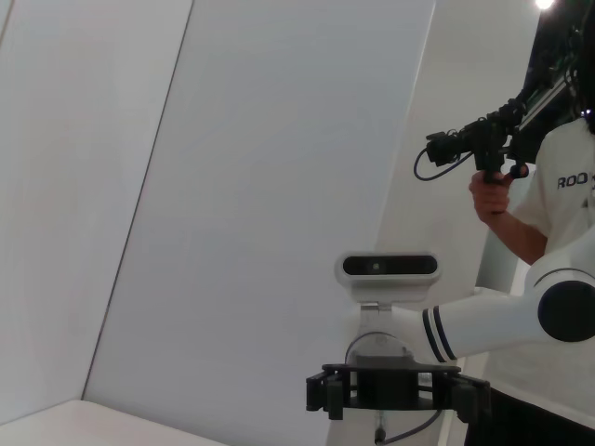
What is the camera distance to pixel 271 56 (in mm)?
928

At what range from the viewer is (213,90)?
0.927 metres

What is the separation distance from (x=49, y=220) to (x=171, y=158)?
0.268 metres

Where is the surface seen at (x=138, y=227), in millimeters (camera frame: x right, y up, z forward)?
(-245, -2, 912)

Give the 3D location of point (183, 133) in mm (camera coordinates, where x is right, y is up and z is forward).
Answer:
(-175, 151, 923)

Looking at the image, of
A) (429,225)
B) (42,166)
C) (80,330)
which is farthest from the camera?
(429,225)

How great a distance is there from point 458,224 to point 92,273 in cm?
138.4

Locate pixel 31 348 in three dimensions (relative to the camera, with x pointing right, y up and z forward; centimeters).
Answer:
(-32.9, -15.6, 72.3)

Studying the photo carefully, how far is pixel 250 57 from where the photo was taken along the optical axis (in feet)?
3.048

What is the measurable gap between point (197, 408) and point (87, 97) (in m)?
0.485

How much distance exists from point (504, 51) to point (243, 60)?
1.344 m

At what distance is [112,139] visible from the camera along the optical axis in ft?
2.588

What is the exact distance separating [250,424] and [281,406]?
2.11 inches

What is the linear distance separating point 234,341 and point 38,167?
1.295 ft

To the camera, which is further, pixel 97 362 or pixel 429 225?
pixel 429 225

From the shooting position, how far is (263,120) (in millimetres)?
919

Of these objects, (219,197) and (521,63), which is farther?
(521,63)

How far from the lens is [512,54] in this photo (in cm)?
195.0

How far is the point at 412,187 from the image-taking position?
76.13 inches

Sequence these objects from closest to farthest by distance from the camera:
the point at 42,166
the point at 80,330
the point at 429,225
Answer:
the point at 42,166
the point at 80,330
the point at 429,225

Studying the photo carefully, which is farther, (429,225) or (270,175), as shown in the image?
(429,225)

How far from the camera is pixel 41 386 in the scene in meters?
0.770

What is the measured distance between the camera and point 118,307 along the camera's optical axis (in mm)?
902
